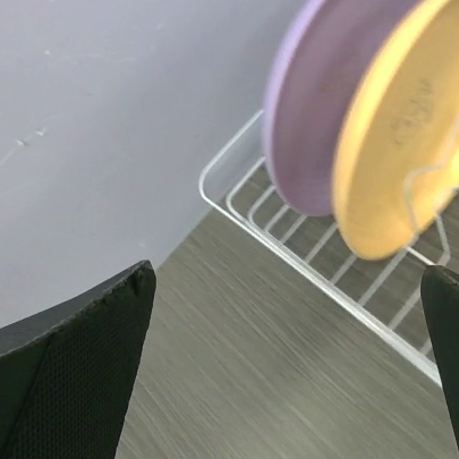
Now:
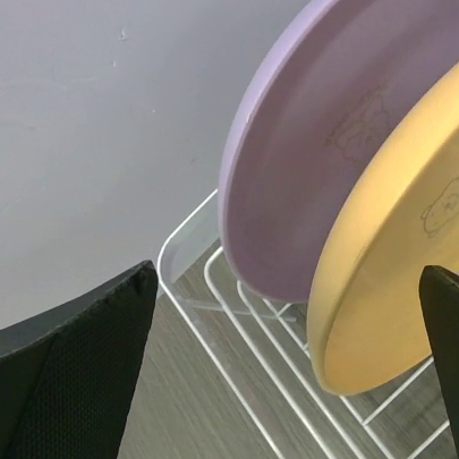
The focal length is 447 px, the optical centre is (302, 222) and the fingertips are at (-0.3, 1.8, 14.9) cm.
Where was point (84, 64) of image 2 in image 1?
[131, 45]
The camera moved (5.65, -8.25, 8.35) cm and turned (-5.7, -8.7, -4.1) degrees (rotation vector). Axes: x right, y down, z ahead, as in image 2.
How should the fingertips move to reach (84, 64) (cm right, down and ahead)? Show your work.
Same point in image 1: (131, 45)
Lens distortion: small
Corrected for the turn = (131, 45) rotated by (5.7, 8.7, 4.1) degrees = (214, -9)
Disparity in x = 214 − 84 = 130 px
Pixels from centre = 214 − 302 = -88 px
Depth = (focal length × move right − pixels from centre × move ahead) ÷ disparity = (447 × 5.65 − (-88) × 8.35) ÷ 130 = (2525.55 − (-734.8)) ÷ 130 = 3260.35 ÷ 130 = 25.1 cm
Right of the camera ≈ -12.4 cm
Down from the camera ≈ -9.0 cm
Offset = (right, down, depth) − fingertips = (-12.4, -9.0, 25.1) − (-0.3, 1.8, 14.9) = (-12.1, -10.8, 10.2) cm
Is that point where the fingertips would close? no
